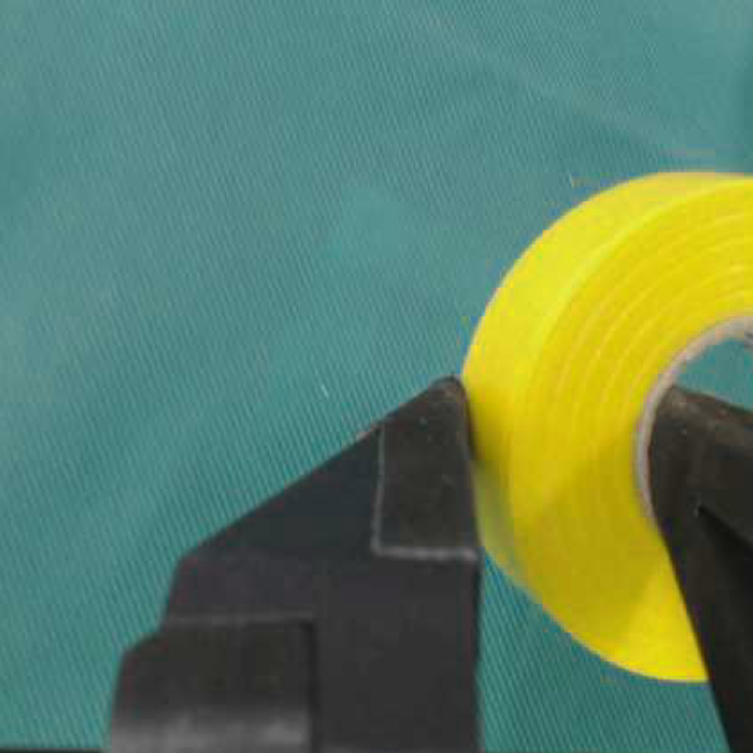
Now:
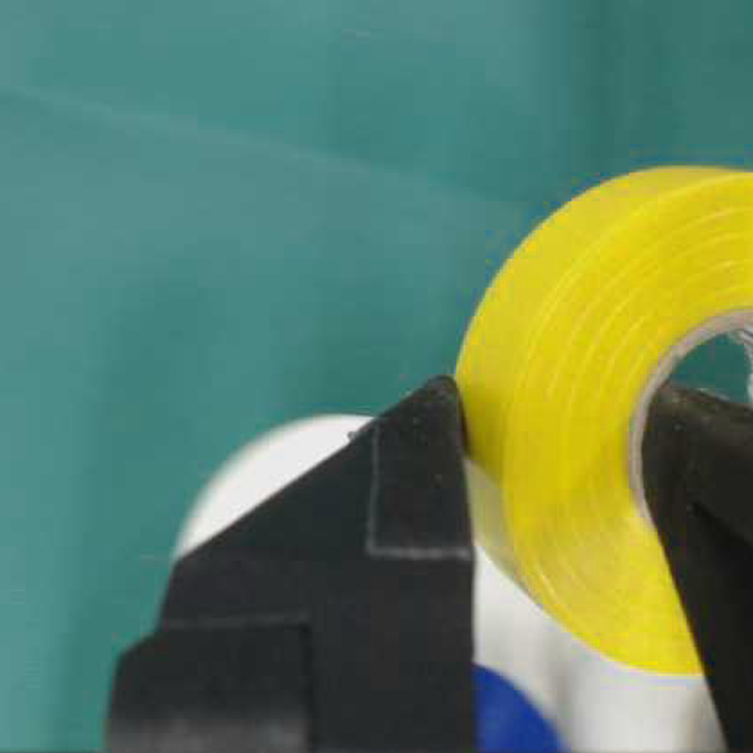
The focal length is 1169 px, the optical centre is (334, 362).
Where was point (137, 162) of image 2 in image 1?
out of view
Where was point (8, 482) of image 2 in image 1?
out of view
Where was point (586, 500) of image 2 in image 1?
moved
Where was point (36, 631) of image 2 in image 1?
out of view
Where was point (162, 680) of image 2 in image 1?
on the gripper
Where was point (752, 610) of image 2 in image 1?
on the gripper
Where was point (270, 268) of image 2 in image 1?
out of view
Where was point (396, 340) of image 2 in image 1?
out of view
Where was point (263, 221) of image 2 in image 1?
out of view
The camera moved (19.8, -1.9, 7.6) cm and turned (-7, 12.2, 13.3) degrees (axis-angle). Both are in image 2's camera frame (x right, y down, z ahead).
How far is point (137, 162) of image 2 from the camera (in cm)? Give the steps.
In image 1: out of view, so can't triangulate
Estimated depth ≈ 25.7 cm
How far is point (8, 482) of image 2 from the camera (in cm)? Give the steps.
In image 1: out of view, so can't triangulate
Estimated depth ≈ 23.8 cm
